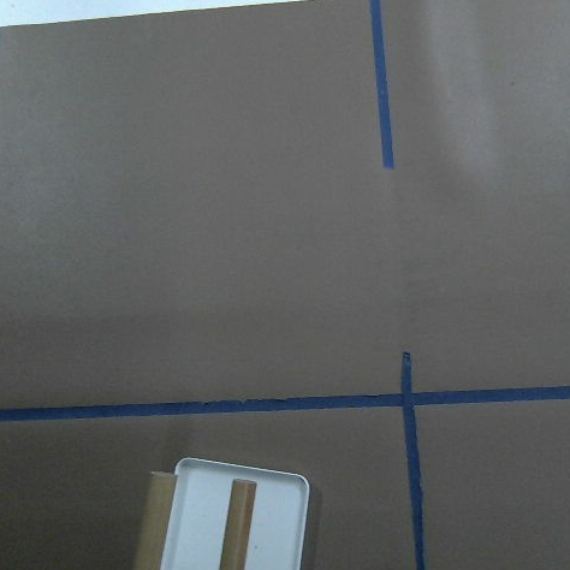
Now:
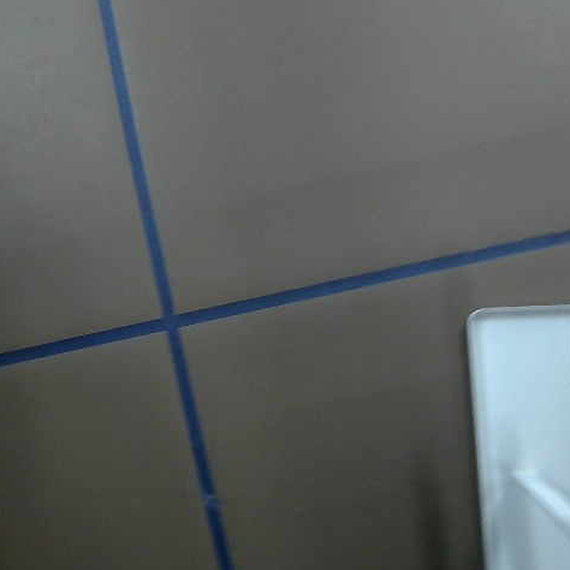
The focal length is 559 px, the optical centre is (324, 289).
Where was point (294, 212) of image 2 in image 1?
[63, 339]
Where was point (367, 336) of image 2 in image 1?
[91, 463]
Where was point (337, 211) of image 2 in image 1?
[99, 345]
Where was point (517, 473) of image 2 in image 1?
out of view
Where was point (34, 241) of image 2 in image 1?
out of view
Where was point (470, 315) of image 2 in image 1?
[179, 462]
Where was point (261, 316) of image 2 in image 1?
[8, 427]
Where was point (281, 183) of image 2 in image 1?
[61, 313]
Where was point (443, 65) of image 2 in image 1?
[218, 239]
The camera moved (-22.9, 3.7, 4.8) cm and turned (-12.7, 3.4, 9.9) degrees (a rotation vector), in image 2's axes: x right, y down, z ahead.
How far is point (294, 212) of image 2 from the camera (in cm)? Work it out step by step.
Same point in image 1: (63, 339)
Lens distortion: small
Without the rotation = (63, 339) rotated by (12.7, -3.4, -9.9) degrees = (25, 263)
Disparity in x = 25 − 294 = -269 px
Pixels from centre = 25 − 324 = -299 px
Depth = (focal length × move right − pixels from centre × move ahead) ÷ disparity = (559 × (-22.9) − (-299) × 4.8) ÷ (-269) = (-12801.1 − (-1435.2)) ÷ (-269) = -11365.9 ÷ (-269) = 42.3 cm
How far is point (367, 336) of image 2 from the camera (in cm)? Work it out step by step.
Same point in image 1: (91, 463)
Lens distortion: small
Without the rotation = (91, 463) rotated by (12.7, -3.4, -9.9) degrees = (86, 376)
Disparity in x = 86 − 367 = -281 px
Pixels from centre = 86 − 324 = -238 px
Depth = (focal length × move right − pixels from centre × move ahead) ÷ disparity = (559 × (-22.9) − (-238) × 4.8) ÷ (-281) = (-12801.1 − (-1142.4)) ÷ (-281) = -11658.7 ÷ (-281) = 41.5 cm
